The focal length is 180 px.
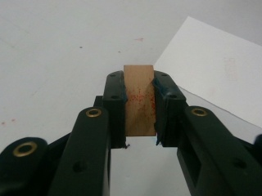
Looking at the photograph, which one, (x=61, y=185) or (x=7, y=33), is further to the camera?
(x=7, y=33)

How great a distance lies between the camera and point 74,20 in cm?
26.2

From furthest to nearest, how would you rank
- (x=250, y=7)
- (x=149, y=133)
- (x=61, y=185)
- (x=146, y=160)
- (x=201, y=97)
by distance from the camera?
1. (x=250, y=7)
2. (x=201, y=97)
3. (x=146, y=160)
4. (x=149, y=133)
5. (x=61, y=185)

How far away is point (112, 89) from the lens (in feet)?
0.293

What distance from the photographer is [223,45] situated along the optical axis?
229 mm

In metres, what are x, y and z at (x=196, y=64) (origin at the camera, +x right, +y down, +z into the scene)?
(0.081, -0.041, 0.221)

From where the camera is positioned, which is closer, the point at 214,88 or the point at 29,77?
the point at 214,88

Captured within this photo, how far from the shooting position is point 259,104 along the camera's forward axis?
0.198m

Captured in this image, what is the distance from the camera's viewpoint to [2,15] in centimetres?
27.6

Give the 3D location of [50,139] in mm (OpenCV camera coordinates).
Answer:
(-89, 46, 194)

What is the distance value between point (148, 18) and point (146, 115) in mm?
199

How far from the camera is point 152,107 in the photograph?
0.328 ft

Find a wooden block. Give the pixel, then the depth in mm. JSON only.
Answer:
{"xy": [139, 100], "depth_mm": 100}

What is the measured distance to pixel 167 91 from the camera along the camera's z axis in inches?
3.41

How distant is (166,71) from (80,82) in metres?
0.108

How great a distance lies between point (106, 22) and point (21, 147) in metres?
0.233

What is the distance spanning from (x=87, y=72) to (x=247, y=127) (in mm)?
195

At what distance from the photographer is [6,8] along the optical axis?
28.1 centimetres
